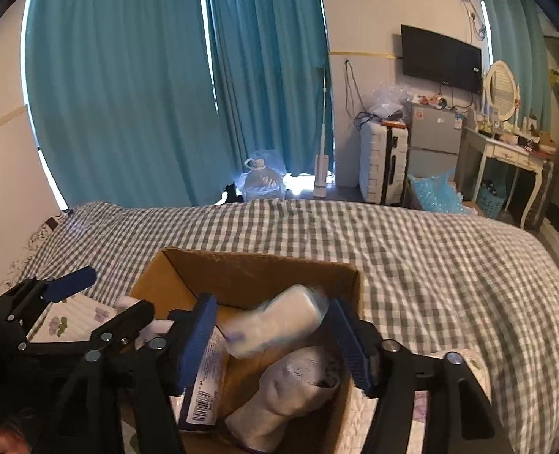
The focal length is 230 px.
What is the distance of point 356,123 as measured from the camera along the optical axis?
1.663 metres

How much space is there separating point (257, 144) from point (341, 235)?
184.6 centimetres

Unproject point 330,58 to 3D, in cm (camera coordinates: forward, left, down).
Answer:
(142.6, -39.4, -129.7)

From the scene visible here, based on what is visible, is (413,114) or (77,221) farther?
(413,114)

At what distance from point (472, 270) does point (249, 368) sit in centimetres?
36.7

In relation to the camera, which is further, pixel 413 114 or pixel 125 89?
pixel 413 114

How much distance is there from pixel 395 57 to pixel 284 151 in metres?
1.288

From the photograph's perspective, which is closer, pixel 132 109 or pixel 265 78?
pixel 132 109

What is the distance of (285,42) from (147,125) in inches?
49.47

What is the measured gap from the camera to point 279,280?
0.750ft

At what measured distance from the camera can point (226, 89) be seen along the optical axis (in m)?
1.715

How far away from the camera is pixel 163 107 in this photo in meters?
1.159

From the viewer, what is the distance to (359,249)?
1.107 ft

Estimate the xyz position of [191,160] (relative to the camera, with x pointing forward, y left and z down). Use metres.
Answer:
(1.492, 0.605, -0.467)

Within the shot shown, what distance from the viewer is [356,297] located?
181 mm

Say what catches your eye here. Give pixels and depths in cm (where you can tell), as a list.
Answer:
- cardboard box (251, 279): 23.9 cm
- soft white pack (274, 328)
- bed (426, 256): 33.1 cm
- flat packet (202, 385): 16.4 cm

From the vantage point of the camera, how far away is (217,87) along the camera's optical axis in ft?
5.557

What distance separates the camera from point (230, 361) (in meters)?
0.236
